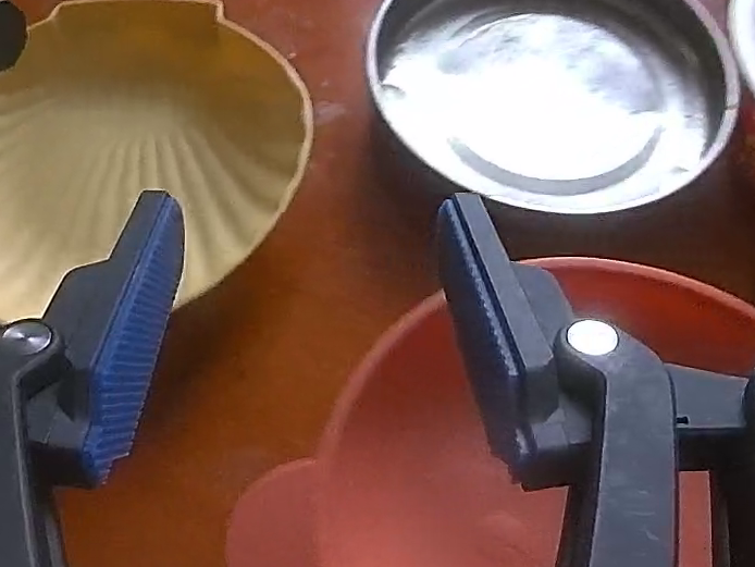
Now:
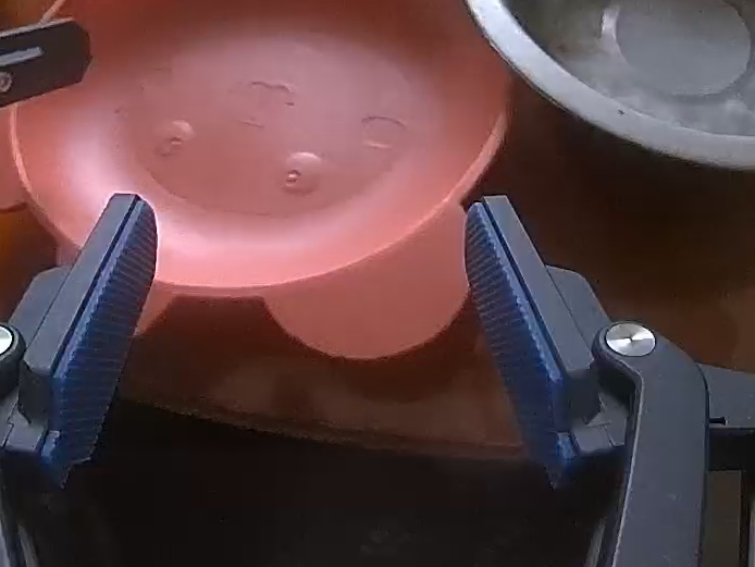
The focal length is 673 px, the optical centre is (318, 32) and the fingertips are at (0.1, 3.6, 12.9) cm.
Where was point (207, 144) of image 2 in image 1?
[540, 555]
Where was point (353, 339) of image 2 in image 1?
out of view
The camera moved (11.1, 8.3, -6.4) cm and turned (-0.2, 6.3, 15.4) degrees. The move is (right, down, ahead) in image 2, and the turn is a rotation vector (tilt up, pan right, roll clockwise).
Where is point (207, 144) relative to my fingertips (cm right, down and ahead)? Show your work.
Match in image 1: (540, 555)
Lens distortion: too large to triangulate
Depth by eye ~ 20.2 cm
Right of the camera = (x - centre x) * depth / focal length = (207 - 318) * 20.2 / 673 = -3.3 cm
Down from the camera = (y - centre y) * depth / focal length = (144 - 32) * 20.2 / 673 = 3.4 cm
Offset = (right, down, depth) - fingertips = (-3.3, 3.4, 20.2) - (0.1, 3.6, 12.9) = (-3.4, -0.2, 7.3) cm
Between the fingers? no
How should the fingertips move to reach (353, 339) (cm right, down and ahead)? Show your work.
Match in image 1: out of view, so can't triangulate
Depth by eye ~ 13.0 cm
Right of the camera ~ 0.7 cm
Down from the camera ~ 6.4 cm
Offset = (right, down, depth) - fingertips = (0.7, 6.4, 13.0) - (0.1, 3.6, 12.9) = (0.6, 2.8, 0.1) cm
Between the fingers? no
